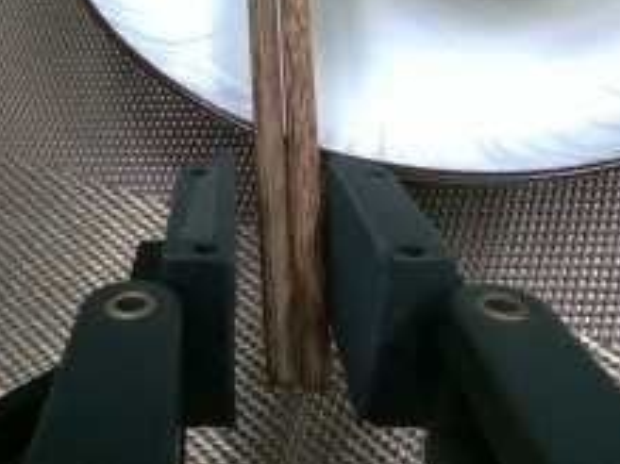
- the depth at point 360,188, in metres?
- roughly 0.094 metres
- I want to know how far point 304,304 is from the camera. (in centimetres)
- roughly 9.7 centimetres
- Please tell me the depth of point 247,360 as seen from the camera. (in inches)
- roughly 4.4 inches
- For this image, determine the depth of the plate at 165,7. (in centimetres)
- roughly 14.0 centimetres
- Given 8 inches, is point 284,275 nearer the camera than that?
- yes
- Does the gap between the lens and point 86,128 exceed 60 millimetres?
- yes
